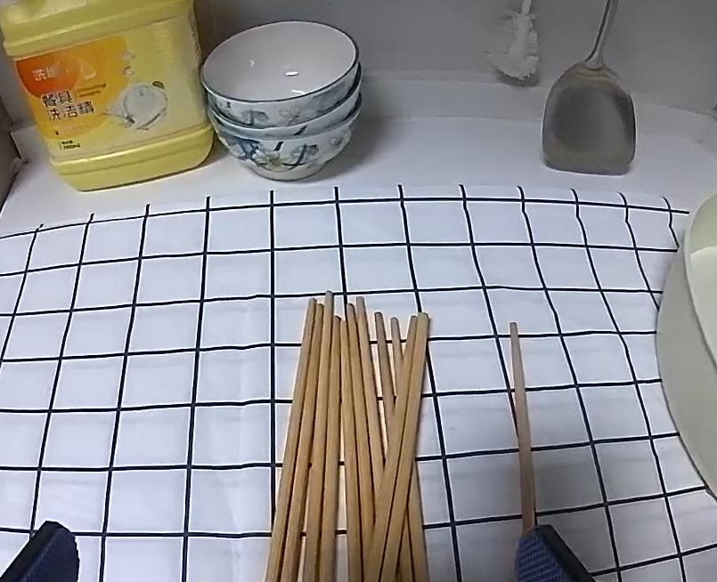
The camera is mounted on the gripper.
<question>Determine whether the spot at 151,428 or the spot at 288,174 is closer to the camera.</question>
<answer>The spot at 151,428</answer>
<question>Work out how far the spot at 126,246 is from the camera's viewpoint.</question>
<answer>Around 37.0 cm</answer>
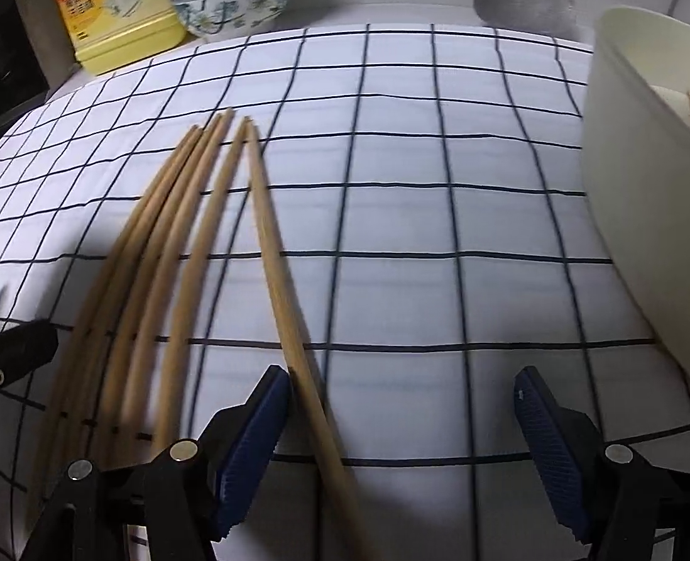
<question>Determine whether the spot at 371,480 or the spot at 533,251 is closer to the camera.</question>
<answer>The spot at 371,480</answer>
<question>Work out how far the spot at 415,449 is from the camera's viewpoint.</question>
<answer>Around 11.0 cm</answer>
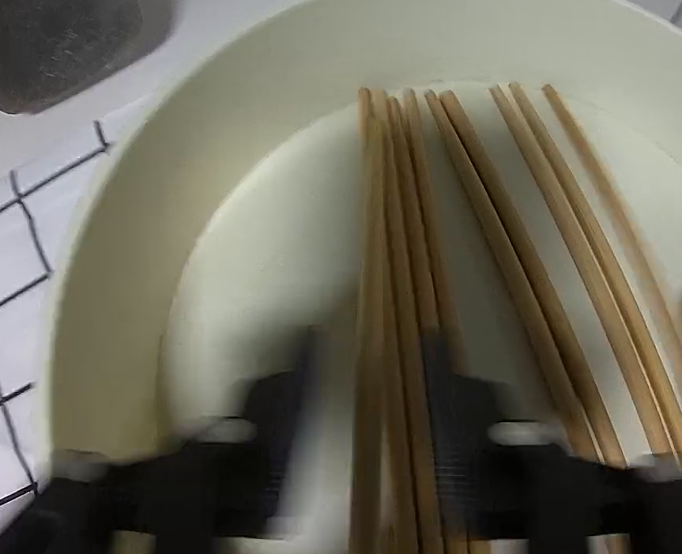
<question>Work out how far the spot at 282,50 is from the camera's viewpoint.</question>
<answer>Around 14.9 cm</answer>
